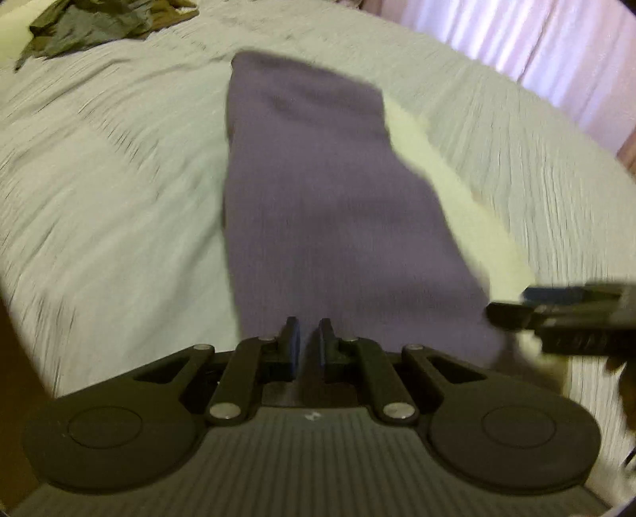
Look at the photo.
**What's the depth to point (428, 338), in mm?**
162 mm

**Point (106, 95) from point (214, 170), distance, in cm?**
25.2 cm

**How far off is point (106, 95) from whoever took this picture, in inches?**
11.4 in

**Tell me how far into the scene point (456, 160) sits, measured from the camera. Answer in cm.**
31.1 cm

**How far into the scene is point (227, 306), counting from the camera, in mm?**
170 mm

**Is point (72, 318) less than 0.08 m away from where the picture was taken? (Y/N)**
N

